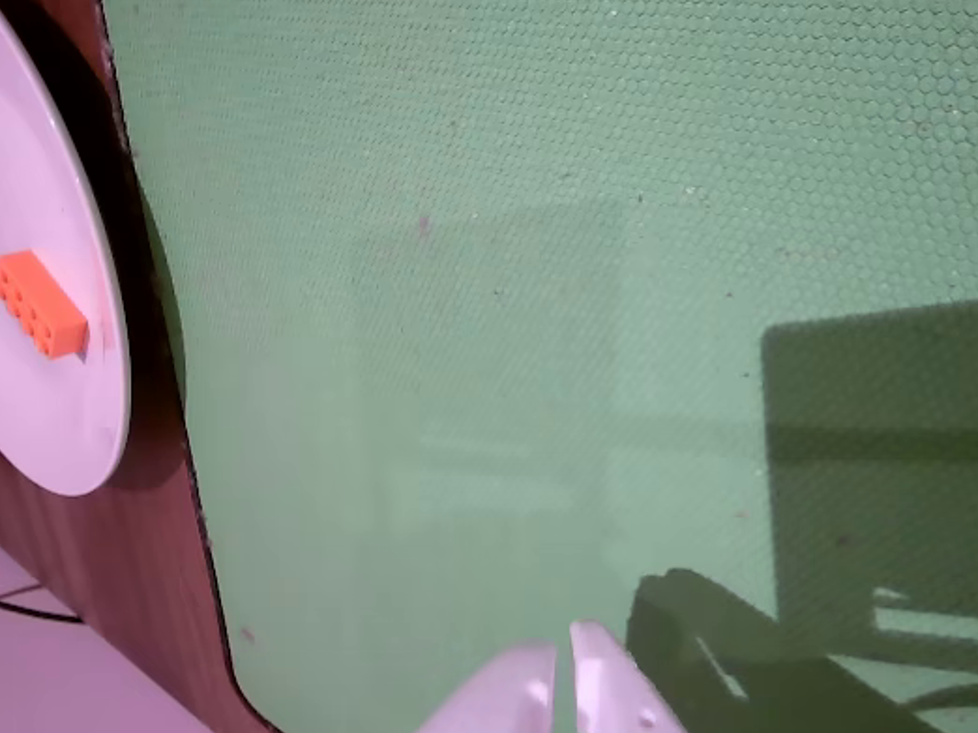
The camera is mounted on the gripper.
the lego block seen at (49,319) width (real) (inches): 0.7
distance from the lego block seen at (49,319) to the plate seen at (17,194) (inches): 1.9
